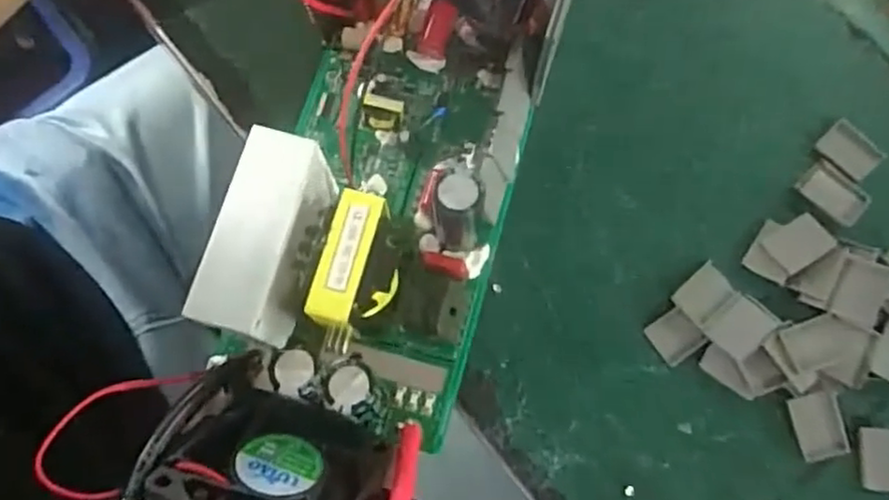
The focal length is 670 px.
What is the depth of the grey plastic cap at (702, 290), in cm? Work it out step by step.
Edges: (723, 274), (685, 314)
Real size ≈ 2.3 cm
Size in pixels = √((723 − 685)² + (314 − 274)²) = 55 px
Distance from the camera = focal length × real size / size in pixels = 670 × 2.3 / 55 = 28.0 cm
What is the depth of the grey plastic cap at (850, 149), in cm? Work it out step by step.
Edges: (827, 130), (872, 171)
Real size ≈ 2.6 cm
Size in pixels = √((872 − 827)² + (171 − 130)²) = 61 px
Distance from the camera = focal length × real size / size in pixels = 670 × 2.6 / 61 = 28.6 cm
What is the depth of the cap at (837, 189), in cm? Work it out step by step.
Edges: (805, 172), (860, 217)
Real size ≈ 3.0 cm
Size in pixels = √((860 − 805)² + (217 − 172)²) = 71 px
Distance from the camera = focal length × real size / size in pixels = 670 × 3.0 / 71 = 28.3 cm
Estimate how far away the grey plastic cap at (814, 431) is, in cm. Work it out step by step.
Edges: (809, 393), (827, 459)
Real size ≈ 2.7 cm
Size in pixels = √((827 − 809)² + (459 − 393)²) = 68 px
Distance from the camera = focal length × real size / size in pixels = 670 × 2.7 / 68 = 26.6 cm
